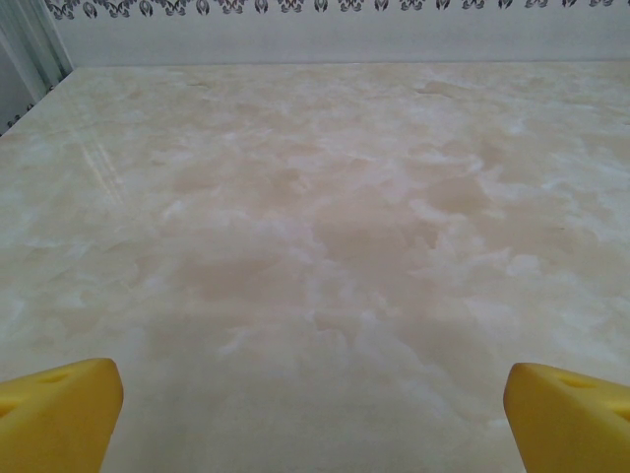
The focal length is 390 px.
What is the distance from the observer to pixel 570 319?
7.11 inches

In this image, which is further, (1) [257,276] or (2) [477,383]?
(1) [257,276]

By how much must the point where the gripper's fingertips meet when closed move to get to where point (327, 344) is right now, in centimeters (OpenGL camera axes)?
(0.8, -1.4, -8.4)

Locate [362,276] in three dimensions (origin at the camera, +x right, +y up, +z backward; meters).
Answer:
(0.028, -0.019, -0.204)

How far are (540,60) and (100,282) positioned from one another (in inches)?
17.60

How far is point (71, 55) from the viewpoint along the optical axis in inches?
16.78

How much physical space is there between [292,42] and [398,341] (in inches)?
13.50

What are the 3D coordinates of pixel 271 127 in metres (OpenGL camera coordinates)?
(-0.030, 0.089, -0.309)

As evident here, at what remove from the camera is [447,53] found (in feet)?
1.30

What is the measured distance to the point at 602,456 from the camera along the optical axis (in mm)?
64

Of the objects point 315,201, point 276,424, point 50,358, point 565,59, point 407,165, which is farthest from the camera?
point 565,59

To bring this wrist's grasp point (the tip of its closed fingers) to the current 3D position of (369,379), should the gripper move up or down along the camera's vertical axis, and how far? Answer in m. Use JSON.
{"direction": "down", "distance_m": 0.026}

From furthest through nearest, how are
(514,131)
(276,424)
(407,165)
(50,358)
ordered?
(514,131) → (407,165) → (50,358) → (276,424)

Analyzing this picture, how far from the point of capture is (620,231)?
0.22 m

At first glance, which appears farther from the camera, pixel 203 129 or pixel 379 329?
pixel 203 129

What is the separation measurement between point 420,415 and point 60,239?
0.725ft

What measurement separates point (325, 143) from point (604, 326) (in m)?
0.20

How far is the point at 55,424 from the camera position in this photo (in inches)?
2.85

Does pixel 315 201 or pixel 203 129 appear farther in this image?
pixel 203 129

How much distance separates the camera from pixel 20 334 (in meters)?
0.19

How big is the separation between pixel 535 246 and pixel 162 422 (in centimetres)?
20.5

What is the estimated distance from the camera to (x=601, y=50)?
38.2 centimetres

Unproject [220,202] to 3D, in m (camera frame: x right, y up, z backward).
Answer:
(-0.057, 0.024, -0.250)

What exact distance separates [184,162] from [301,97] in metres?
0.12

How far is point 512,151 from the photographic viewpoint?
0.896 feet

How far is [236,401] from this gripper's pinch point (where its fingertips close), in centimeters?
8.2

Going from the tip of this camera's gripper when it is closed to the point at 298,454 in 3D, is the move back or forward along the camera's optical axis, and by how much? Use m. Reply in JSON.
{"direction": "forward", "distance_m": 0.053}
